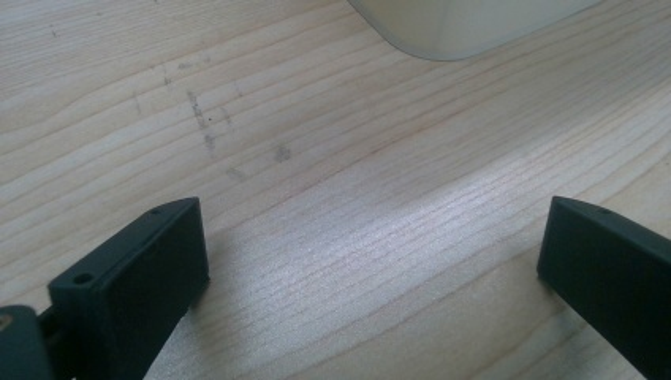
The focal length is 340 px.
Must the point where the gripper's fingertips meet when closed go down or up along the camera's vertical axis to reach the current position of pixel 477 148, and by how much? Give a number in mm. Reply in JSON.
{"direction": "up", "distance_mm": 23}

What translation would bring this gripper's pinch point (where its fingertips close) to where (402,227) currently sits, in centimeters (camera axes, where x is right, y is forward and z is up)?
(1.2, -0.2, -0.4)

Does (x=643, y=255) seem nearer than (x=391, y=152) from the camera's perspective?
Yes

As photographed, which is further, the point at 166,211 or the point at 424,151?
the point at 424,151

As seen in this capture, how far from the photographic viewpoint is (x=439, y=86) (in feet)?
0.443

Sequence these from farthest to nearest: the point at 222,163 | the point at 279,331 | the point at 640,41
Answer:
the point at 640,41, the point at 222,163, the point at 279,331

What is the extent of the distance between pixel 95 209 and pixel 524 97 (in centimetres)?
16.0

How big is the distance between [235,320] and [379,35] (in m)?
0.123

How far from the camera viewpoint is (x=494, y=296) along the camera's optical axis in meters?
0.102

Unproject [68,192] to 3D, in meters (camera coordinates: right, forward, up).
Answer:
(-0.091, 0.116, -0.001)

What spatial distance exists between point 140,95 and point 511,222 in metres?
0.143

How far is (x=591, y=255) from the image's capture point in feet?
0.245

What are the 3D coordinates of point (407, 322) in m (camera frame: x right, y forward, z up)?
(0.021, 0.099, -0.038)

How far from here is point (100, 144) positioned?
0.405ft

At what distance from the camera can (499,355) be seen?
0.096 m

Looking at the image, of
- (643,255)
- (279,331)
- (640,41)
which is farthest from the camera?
(640,41)

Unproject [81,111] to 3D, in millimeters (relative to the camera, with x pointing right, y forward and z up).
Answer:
(-96, 129, 30)

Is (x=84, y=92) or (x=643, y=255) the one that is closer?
(x=643, y=255)

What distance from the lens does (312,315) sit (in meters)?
0.100

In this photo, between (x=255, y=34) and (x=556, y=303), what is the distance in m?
0.148

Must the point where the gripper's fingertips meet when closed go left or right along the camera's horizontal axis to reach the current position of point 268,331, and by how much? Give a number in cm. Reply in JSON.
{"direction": "left", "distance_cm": 2.9}

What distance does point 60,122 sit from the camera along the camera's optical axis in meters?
0.127

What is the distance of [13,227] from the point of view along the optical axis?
111 millimetres

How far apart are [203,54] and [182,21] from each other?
23mm

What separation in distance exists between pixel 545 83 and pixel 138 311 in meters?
0.154

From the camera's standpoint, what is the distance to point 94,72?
137 mm

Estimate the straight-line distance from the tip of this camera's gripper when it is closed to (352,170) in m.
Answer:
0.016
